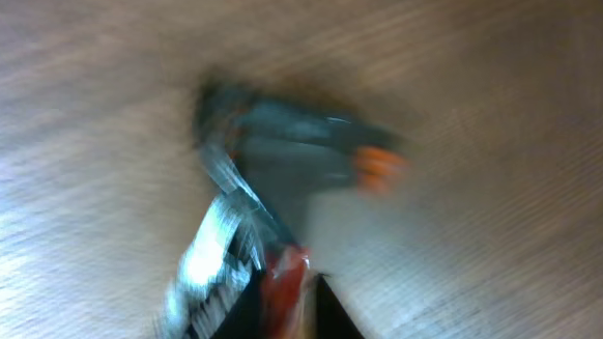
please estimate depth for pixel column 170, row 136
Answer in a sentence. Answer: That's 11.8 centimetres.
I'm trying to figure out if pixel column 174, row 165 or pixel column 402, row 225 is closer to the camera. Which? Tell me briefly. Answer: Going with pixel column 174, row 165.
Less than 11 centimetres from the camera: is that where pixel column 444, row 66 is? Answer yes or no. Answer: No.
